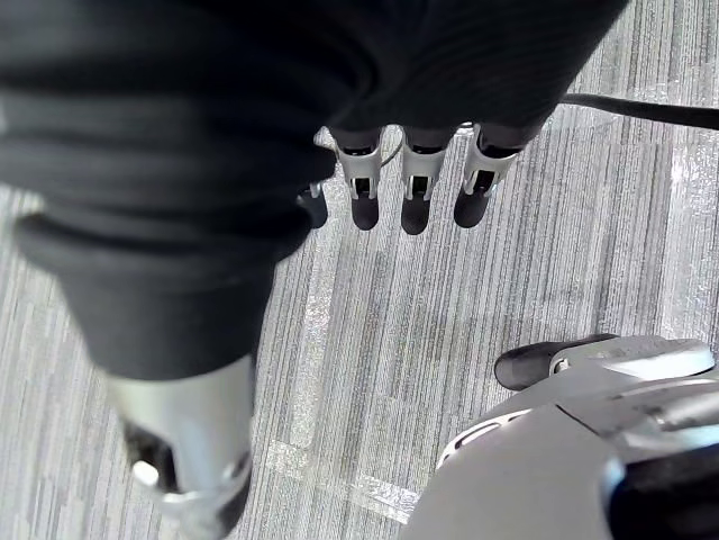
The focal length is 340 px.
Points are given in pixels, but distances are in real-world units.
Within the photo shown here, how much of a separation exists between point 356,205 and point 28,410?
137.9 centimetres

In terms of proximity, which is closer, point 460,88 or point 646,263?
point 460,88

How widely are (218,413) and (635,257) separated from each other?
63.5 centimetres

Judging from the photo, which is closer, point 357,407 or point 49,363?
point 357,407

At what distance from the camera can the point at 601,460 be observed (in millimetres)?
101

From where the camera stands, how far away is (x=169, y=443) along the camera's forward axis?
64mm

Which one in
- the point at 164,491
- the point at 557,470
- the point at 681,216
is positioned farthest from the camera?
the point at 681,216

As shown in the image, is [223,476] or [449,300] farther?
[449,300]

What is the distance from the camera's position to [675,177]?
50.1 centimetres

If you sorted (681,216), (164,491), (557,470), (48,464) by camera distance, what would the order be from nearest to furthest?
(164,491) < (557,470) < (681,216) < (48,464)

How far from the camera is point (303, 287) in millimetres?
698

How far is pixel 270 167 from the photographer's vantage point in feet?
0.173

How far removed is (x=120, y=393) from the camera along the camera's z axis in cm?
6.2

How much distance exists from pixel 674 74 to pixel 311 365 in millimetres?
754

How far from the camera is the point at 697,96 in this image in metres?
0.479

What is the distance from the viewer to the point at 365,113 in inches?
2.90

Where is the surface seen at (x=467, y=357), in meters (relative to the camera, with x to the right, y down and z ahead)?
(0.196, 0.125, 0.574)

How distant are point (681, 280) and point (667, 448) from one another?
54.8cm

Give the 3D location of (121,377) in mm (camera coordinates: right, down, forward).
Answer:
(-41, 17, 60)

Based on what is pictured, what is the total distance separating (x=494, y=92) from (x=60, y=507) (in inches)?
53.78

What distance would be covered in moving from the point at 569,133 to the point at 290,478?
80.1 centimetres

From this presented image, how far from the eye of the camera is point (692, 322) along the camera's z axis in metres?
0.475

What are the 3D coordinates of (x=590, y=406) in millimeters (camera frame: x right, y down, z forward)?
(97, 50, 138)
